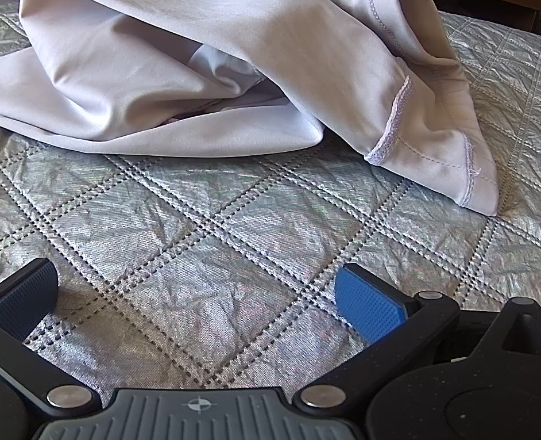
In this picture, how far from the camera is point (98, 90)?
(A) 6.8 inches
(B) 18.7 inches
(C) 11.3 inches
(A) 6.8 inches
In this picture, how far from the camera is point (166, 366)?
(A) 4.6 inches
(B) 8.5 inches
(A) 4.6 inches
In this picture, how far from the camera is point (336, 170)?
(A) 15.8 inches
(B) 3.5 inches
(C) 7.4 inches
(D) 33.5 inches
(C) 7.4 inches
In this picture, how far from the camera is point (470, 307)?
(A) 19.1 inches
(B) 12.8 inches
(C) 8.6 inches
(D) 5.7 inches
(D) 5.7 inches
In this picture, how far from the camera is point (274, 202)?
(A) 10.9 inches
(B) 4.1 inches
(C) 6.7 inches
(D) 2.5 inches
(C) 6.7 inches
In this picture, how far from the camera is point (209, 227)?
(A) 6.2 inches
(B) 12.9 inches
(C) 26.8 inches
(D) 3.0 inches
(A) 6.2 inches
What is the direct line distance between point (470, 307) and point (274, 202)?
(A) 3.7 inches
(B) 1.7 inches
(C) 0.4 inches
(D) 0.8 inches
(A) 3.7 inches
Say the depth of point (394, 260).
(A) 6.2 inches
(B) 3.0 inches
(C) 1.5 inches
(A) 6.2 inches
